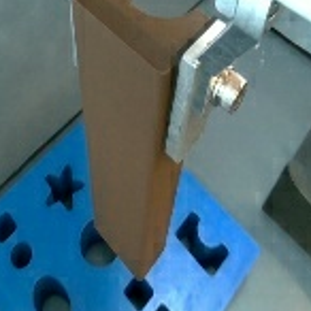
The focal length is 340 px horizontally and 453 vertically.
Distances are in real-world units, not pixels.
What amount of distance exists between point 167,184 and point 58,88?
1.054 feet

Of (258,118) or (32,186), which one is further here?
(258,118)

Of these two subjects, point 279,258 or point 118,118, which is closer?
point 118,118

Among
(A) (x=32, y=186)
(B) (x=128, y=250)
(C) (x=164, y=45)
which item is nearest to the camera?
(C) (x=164, y=45)

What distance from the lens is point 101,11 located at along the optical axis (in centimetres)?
12.6

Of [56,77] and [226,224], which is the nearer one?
[226,224]

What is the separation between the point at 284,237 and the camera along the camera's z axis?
420mm

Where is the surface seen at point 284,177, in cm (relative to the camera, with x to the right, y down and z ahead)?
(14.0, 1.9, 38.5)

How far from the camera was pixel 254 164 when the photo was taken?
464mm

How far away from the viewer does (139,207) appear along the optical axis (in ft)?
0.562

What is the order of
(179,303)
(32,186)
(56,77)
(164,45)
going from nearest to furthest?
(164,45), (179,303), (32,186), (56,77)

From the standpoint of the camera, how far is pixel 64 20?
449 mm

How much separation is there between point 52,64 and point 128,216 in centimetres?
30.8

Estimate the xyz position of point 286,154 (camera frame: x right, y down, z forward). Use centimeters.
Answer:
(17.6, -0.1, 47.7)

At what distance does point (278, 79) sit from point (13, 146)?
0.398 metres

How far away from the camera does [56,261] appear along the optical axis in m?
0.325

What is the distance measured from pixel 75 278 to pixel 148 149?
21.5 cm

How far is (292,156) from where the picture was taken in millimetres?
476

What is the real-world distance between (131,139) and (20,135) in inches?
12.55

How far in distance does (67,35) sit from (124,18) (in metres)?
0.357

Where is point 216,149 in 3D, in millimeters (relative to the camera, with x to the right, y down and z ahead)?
(81, -5, 468)

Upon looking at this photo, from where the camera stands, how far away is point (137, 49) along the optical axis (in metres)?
0.118

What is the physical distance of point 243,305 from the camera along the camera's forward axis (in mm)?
378
